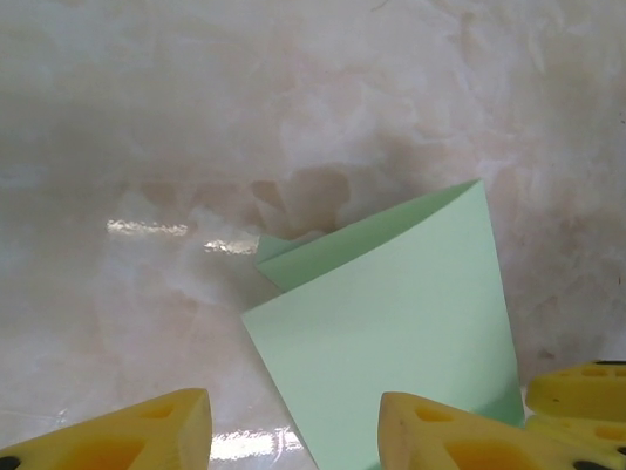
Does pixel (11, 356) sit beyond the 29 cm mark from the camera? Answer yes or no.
no
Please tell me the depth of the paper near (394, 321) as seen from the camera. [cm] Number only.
15.5
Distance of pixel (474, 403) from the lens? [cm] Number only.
18.3
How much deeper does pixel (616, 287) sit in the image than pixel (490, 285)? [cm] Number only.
10.2
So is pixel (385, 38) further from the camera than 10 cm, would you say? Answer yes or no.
yes
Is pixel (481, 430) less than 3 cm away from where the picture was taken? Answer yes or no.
no
